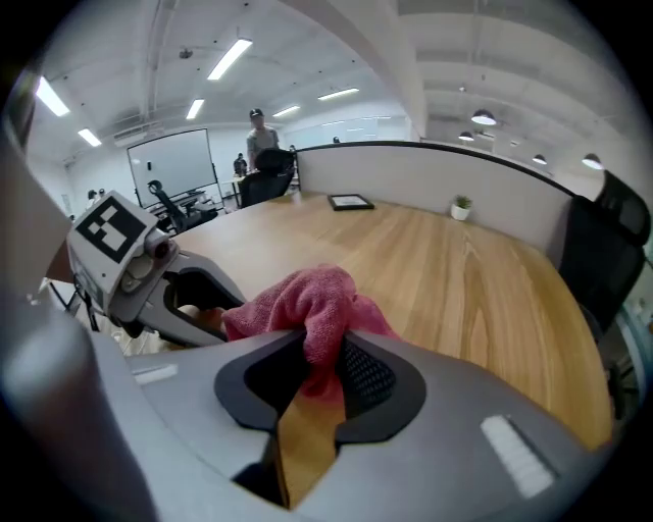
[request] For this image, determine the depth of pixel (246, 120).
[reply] 4181 mm
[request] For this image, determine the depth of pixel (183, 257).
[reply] 150 mm
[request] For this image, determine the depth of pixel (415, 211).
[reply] 521 mm
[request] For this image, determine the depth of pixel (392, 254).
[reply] 299 mm
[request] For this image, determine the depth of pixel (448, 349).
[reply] 133 mm
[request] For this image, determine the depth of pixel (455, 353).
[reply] 127 mm
